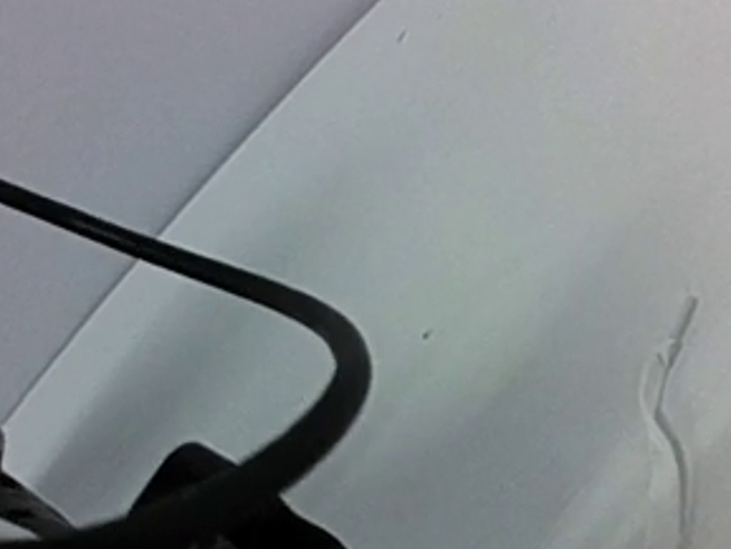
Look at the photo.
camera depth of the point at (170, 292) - 56.6 cm
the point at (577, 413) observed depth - 27.9 cm
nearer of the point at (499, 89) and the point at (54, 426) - The point at (499, 89)
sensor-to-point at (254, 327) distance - 45.5 cm
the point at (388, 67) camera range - 57.7 cm
